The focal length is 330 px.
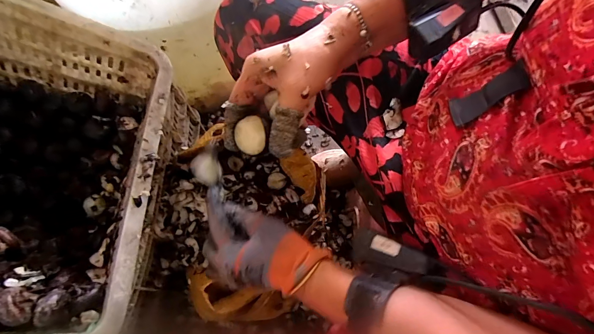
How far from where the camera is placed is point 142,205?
36.0cm

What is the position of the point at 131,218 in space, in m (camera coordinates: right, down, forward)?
(-0.178, 0.055, 0.350)

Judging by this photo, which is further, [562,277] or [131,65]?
[131,65]

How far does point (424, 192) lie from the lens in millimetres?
296

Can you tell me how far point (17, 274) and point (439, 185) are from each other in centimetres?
43.5

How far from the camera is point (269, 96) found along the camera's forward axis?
0.315 meters

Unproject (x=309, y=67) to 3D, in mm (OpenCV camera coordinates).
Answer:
(11, -85, 280)

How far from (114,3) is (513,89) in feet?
1.718

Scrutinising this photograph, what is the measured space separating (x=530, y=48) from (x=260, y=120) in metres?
0.205

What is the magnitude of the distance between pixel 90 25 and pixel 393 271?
44.4 cm

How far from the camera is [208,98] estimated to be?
0.742 metres

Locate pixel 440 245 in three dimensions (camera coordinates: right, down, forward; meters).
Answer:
(0.127, 0.070, 0.289)

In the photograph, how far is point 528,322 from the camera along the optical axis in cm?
25.1

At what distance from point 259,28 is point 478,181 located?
1.072 ft

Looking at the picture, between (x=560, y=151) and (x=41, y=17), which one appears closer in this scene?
(x=560, y=151)

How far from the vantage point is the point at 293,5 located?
0.432m

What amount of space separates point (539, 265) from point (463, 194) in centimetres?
6.6

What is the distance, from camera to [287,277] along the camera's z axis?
305 millimetres

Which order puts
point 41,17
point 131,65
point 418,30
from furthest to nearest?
point 131,65
point 41,17
point 418,30

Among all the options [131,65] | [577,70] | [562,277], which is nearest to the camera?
[577,70]

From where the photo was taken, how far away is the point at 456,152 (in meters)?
0.265

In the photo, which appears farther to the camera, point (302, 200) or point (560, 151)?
point (302, 200)

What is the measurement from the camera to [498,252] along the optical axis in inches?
9.50
